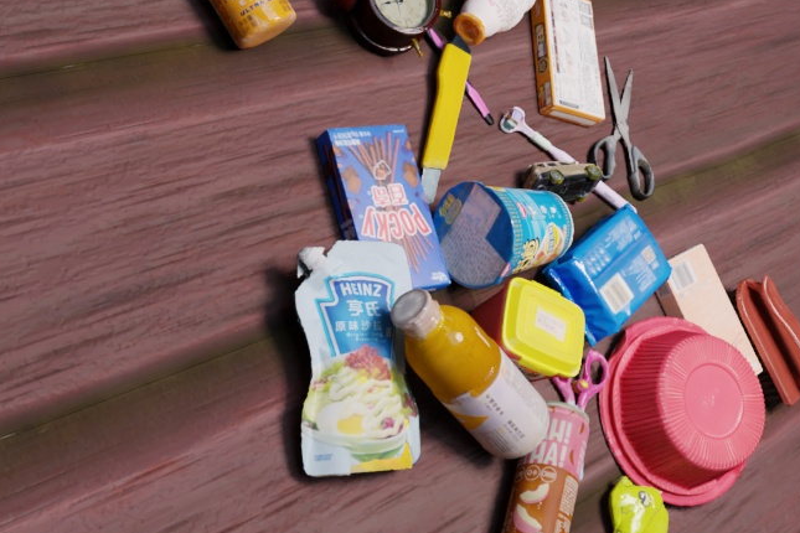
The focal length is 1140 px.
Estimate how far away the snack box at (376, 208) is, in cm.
101.3
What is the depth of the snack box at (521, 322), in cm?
103.4
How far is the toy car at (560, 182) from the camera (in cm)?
116.0
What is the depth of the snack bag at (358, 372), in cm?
92.8
